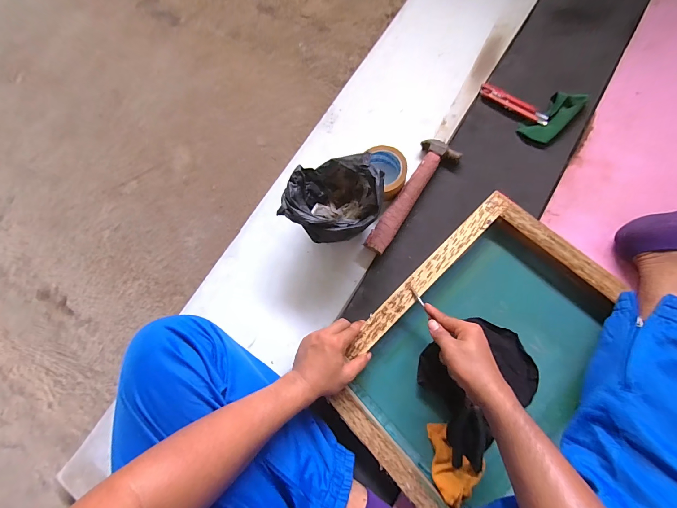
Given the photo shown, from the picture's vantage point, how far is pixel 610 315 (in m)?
0.480

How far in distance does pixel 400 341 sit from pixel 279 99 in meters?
0.618

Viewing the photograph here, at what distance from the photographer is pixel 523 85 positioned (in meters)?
0.640

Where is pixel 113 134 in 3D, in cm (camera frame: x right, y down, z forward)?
(-56.9, -30.1, 78.2)

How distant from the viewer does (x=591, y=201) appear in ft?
1.859

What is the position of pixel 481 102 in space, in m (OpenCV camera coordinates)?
(0.296, -0.313, 0.641)

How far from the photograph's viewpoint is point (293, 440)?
0.467 m

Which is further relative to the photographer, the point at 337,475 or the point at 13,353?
the point at 13,353

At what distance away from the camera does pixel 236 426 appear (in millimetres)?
375

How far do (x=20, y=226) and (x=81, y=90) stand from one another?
0.386m

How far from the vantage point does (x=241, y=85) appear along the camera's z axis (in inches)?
30.41

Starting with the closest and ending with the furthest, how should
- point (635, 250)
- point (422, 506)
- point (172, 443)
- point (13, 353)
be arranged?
point (172, 443), point (422, 506), point (635, 250), point (13, 353)

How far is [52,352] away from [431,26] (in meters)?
1.087

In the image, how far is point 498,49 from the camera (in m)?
0.668

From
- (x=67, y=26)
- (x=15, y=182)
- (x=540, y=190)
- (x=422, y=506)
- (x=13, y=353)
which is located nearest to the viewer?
(x=422, y=506)

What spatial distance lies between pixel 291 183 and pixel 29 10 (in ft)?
3.506

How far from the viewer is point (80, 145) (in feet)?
2.574

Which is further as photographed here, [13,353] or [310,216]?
[13,353]

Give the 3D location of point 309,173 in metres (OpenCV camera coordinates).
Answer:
(-0.050, -0.139, 0.539)

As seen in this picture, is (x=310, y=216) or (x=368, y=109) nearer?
(x=310, y=216)

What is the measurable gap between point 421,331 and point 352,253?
0.194 meters

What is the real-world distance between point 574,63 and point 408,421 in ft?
2.549

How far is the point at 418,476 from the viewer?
47.0cm
